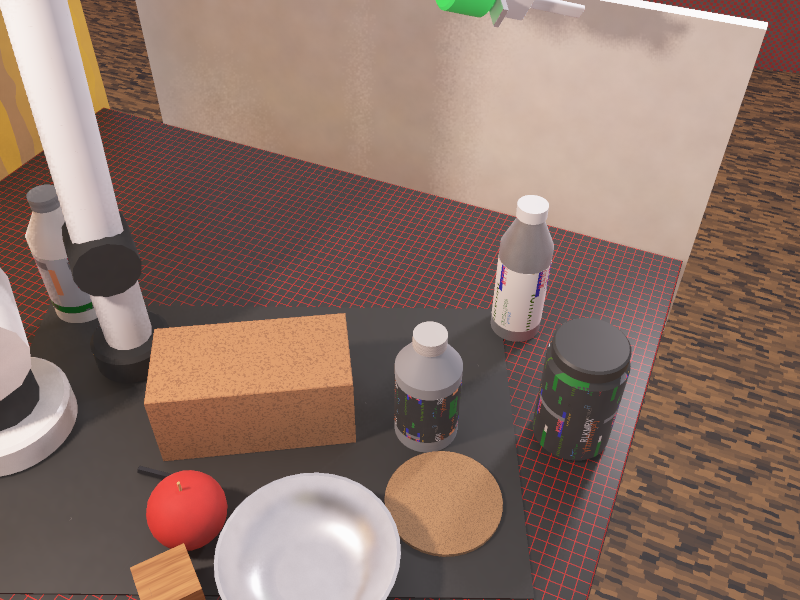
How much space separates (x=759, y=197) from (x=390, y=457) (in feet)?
7.416

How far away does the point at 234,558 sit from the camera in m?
0.634

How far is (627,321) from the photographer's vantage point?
2.849 feet

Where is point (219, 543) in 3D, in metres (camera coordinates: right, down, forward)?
(-0.143, 0.193, 0.623)

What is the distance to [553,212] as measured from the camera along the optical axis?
1.150 meters

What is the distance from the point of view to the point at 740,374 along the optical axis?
6.667ft

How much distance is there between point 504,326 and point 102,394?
0.415 metres

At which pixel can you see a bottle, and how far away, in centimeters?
(523,272), 77.5 centimeters

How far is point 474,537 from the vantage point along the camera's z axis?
26.38 inches

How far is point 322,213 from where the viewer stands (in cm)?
100.6

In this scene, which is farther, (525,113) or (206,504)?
(525,113)

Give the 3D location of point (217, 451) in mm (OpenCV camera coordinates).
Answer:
(-169, 140, 728)

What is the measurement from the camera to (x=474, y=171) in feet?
3.809

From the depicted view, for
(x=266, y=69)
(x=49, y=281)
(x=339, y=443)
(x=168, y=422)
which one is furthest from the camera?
(x=266, y=69)

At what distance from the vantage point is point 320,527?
2.210 feet

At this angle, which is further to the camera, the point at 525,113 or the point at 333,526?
the point at 525,113

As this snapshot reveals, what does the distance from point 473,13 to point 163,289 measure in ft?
1.494
